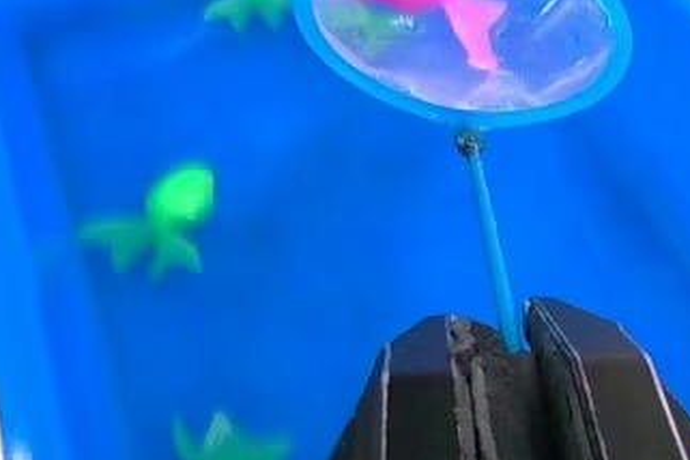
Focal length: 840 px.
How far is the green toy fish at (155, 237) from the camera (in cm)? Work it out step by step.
Actual span: about 3.1 cm
Edge pixels: (113, 263), (213, 203)
Span in pixels = sqrt((213 - 113)^2 + (263 - 203)^2) = 117 px
Depth = focal length * actual span / span in pixels = 840 * 3.1 / 117 = 22.3 cm
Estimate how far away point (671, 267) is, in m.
0.245
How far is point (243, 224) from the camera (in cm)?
23.8
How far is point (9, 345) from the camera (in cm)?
15.0
